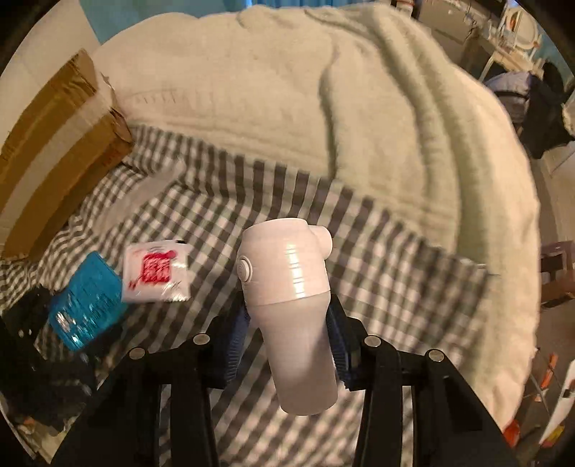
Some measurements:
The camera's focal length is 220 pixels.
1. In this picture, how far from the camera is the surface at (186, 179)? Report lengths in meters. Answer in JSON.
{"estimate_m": 0.225}
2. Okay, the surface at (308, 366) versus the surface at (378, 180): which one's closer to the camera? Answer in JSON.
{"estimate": "surface at (308, 366)"}
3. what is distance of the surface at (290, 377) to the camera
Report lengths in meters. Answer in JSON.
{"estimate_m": 0.094}
